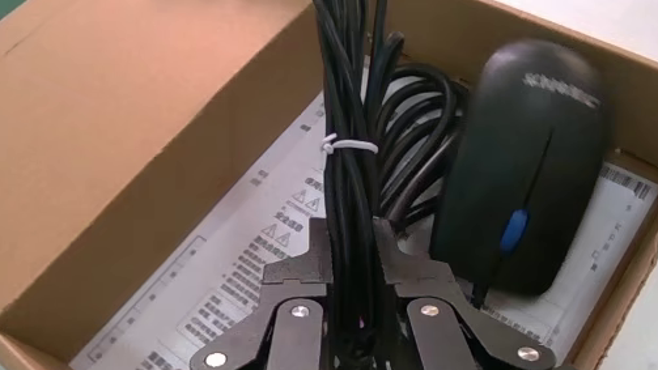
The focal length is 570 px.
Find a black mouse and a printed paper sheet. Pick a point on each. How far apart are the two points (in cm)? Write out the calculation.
Black mouse: at (527, 161), depth ≈ 21.4 cm
Printed paper sheet: at (200, 286), depth ≈ 26.8 cm
Gap across the image ≈ 14.4 cm
Depth gap = 26.8 − 21.4 = 5.4 cm
Distance = √(gap across the image² + depth gap²) = √(14.4² + 5.4²) = 15.4 cm
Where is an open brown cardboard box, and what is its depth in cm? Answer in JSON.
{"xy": [45, 181], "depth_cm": 25.9}
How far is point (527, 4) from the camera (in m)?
0.349
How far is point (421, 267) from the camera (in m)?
0.139
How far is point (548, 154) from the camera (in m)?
0.212
